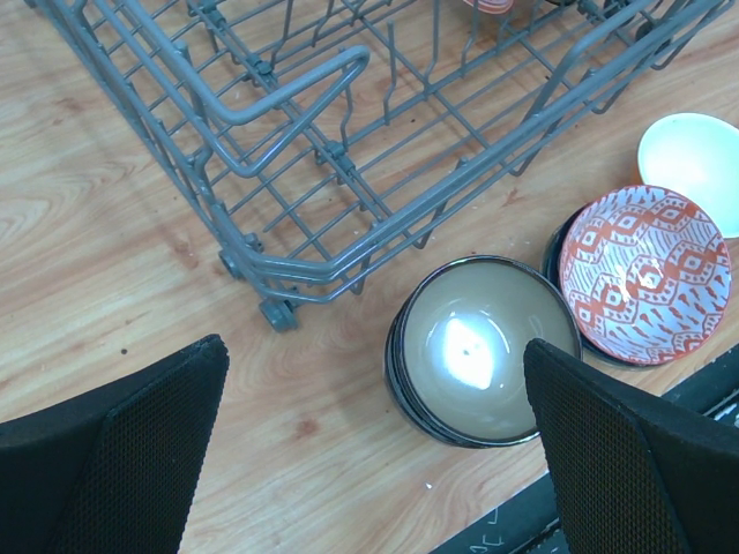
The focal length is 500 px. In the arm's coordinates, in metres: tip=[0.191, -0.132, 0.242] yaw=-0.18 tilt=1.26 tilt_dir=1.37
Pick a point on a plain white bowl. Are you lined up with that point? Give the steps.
Plain white bowl: at (702, 161)
Spot straight below the gripper: (352, 427)
Offset right in the picture ≈ 0.300 m
Offset up in the picture ≈ 0.232 m
Picture right, in the arm's axes = (cos(yaw), sin(yaw)) = (cos(-0.18), sin(-0.18)) = (0.984, -0.179)
Picture up, in the arm's axes = (-sin(yaw), cos(yaw)) = (0.179, 0.984)
Move = offset right × picture right + offset up × picture up = 0.300 × (0.984, -0.179) + 0.232 × (0.179, 0.984) = (0.337, 0.175) m
New position = tip + move = (0.191, -0.132) + (0.337, 0.175) = (0.528, 0.043) m
Length of the move = √(0.337² + 0.175²) = 0.380 m
Lined up (within 0.02 m)? 0.380 ≥ 0.02, so no
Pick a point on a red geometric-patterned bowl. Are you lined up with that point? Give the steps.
Red geometric-patterned bowl: at (643, 251)
Spot straight below the gripper: (352, 427)
Offset right in the picture ≈ 0.209 m
Offset up in the picture ≈ 0.125 m
Picture right, in the arm's axes = (cos(yaw), sin(yaw)) = (cos(-0.18), sin(-0.18)) = (0.984, -0.179)
Picture up, in the arm's axes = (-sin(yaw), cos(yaw)) = (0.179, 0.984)
Move = offset right × picture right + offset up × picture up = 0.209 × (0.984, -0.179) + 0.125 × (0.179, 0.984) = (0.228, 0.086) m
New position = tip + move = (0.191, -0.132) + (0.228, 0.086) = (0.419, -0.046) m
Length of the move = √(0.228² + 0.086²) = 0.244 m
Lined up (within 0.02 m)? 0.244 ≥ 0.02, so no
